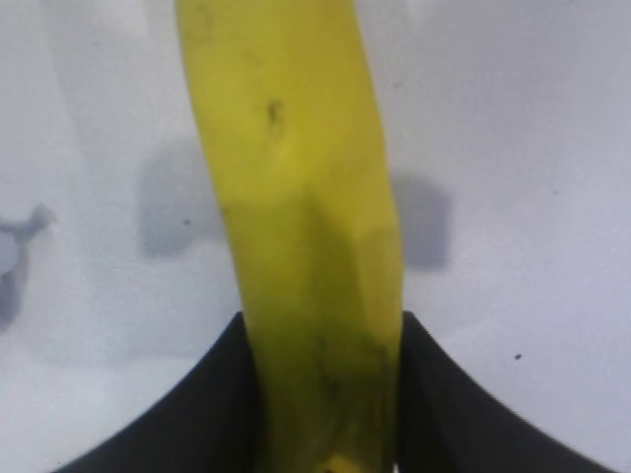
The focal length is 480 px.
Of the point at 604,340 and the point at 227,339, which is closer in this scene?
the point at 227,339

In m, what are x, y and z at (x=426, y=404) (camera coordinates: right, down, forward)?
(0.019, 0.031, 0.083)

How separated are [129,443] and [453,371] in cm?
5.5

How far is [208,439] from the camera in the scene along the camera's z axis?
2.72 inches

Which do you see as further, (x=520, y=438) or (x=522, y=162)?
(x=522, y=162)

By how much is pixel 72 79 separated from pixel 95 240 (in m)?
0.036

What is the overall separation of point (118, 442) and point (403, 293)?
75mm

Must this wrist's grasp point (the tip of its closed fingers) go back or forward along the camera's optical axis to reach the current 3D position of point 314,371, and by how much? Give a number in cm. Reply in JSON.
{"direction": "back", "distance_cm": 3.1}

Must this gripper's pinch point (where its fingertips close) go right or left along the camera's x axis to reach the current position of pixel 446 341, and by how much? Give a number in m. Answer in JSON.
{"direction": "right", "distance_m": 0.032}

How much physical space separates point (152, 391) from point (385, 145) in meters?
0.086

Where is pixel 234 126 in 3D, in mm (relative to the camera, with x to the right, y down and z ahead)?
(-14, -16, 83)

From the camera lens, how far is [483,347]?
0.129 m

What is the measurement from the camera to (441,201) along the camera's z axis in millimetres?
117

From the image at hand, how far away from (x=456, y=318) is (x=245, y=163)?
0.242 ft

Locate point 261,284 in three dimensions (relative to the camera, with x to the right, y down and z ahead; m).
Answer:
(-0.010, 0.012, 0.089)

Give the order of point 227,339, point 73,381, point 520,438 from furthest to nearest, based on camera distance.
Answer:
1. point 73,381
2. point 227,339
3. point 520,438

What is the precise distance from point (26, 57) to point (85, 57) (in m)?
0.012

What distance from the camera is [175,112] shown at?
10.7 cm

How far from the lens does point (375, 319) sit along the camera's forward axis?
0.298ft

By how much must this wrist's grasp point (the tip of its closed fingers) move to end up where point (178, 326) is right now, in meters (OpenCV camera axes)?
(-0.037, -0.005, 0.001)

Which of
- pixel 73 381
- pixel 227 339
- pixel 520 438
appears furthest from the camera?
pixel 73 381

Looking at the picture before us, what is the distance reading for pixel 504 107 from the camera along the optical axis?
112 millimetres

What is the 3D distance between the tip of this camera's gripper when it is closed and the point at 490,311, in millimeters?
44

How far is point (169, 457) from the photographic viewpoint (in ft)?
0.209

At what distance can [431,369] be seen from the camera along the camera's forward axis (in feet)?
0.295

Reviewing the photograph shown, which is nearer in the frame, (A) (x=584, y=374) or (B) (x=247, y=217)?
(B) (x=247, y=217)

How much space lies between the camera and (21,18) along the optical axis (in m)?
0.100
